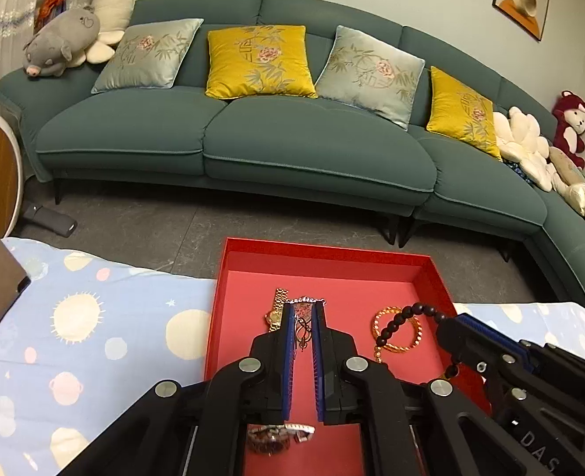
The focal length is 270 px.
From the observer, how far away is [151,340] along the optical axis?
213 mm

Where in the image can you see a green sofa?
(260,139)

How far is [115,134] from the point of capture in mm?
627

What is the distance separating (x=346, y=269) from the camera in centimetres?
29.9

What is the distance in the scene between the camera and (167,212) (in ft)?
3.03

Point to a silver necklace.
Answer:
(303, 330)

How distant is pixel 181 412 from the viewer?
0.07 m

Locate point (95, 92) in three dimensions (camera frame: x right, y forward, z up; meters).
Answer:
(-0.827, 0.789, 0.607)

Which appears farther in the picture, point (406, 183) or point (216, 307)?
point (406, 183)

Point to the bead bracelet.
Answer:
(404, 316)

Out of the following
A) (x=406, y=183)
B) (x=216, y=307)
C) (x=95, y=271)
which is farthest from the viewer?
(x=406, y=183)

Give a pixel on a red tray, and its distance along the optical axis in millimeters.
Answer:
[325, 262], 290 millimeters

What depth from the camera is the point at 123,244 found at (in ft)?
2.55

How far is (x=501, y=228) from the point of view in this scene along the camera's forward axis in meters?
0.83

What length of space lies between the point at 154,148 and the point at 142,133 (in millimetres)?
66

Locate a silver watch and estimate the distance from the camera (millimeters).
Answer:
(279, 435), 162 millimeters

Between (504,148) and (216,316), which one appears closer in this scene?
(216,316)

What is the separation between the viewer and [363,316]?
275 millimetres

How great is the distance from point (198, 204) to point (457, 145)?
40.58 inches

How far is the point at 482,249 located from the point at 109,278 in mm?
1409

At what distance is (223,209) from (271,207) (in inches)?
7.14

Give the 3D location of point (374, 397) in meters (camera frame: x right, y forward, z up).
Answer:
(0.022, 0.062, -0.043)
